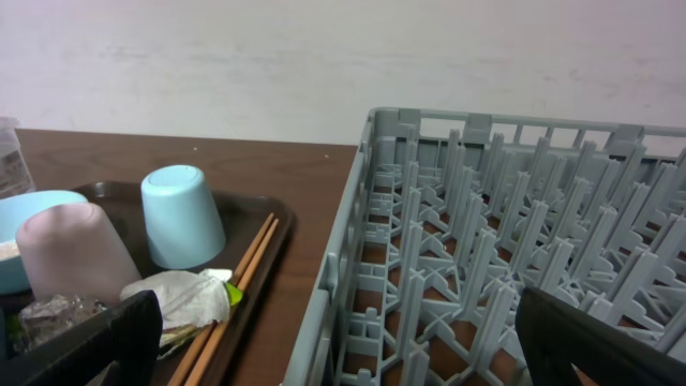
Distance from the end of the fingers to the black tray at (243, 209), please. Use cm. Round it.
The fingertips are 35 cm from the black tray at (243, 209).

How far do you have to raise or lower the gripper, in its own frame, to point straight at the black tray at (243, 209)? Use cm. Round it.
The up/down offset of the black tray at (243, 209) from the tool axis, in the end effector's frame, is 13 cm down.

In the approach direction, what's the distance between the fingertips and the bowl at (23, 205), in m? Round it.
Something like 0.24 m.

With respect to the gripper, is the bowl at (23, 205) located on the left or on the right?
Hmm, left.

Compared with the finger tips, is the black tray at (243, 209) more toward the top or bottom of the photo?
The black tray at (243, 209) is nearer the top of the photo than the finger tips.

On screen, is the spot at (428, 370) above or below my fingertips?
In the shot, the spot at (428, 370) is below the fingertips.

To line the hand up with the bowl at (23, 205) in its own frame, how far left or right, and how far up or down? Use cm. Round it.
The sideways and vertical offset from the gripper's axis to the bowl at (23, 205) is 32 cm left and 9 cm down.

